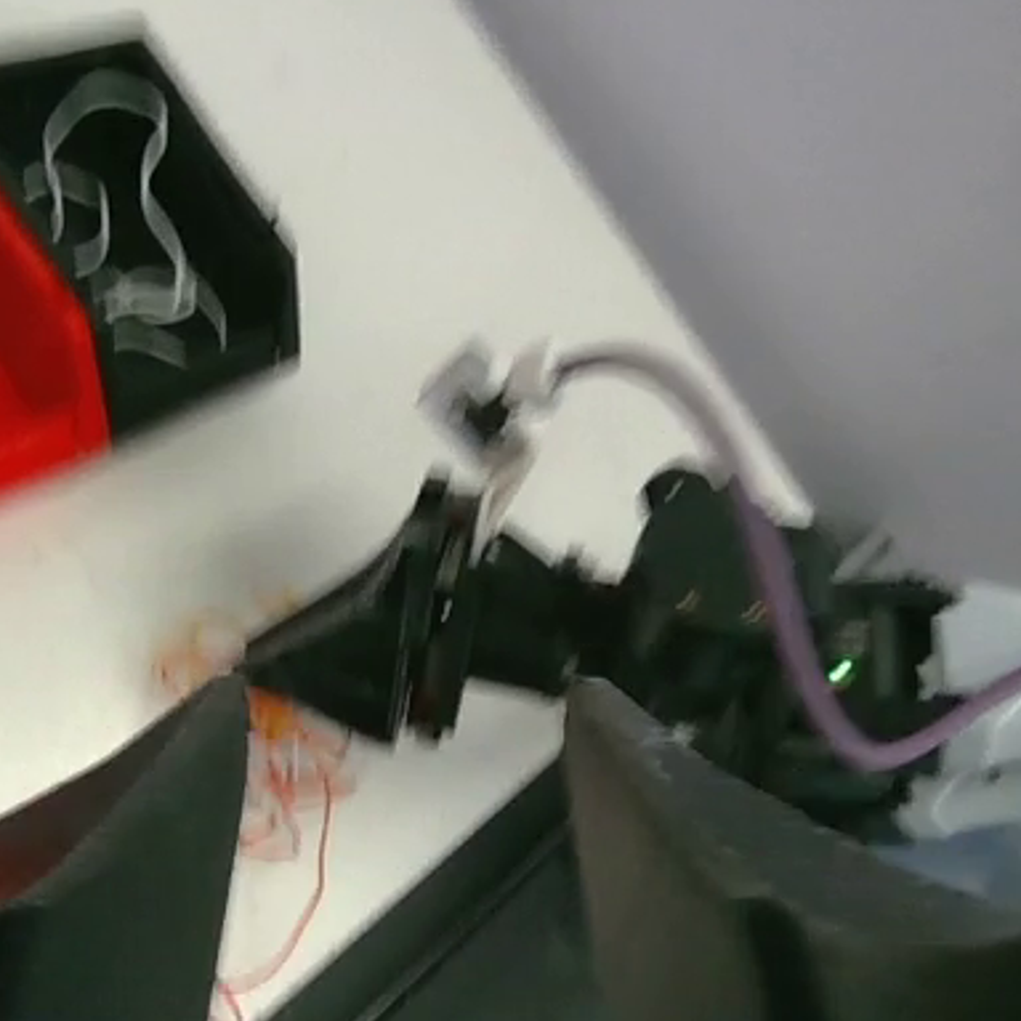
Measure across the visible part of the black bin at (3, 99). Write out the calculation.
True size: about 17.9 cm
Opposite edges: (51, 55), (226, 386)
Size in pixels = sqrt((226 - 51)^2 + (386 - 55)^2) = 374 px
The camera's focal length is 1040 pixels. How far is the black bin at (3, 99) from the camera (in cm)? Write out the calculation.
Depth = focal length * true size / size in pixels = 1040 * 17.9 / 374 = 49.8 cm
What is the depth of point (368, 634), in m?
0.409
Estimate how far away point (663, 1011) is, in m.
0.086
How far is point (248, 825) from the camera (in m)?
0.479
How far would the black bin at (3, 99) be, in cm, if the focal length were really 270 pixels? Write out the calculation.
Depth = focal length * true size / size in pixels = 270 * 17.9 / 374 = 12.9 cm
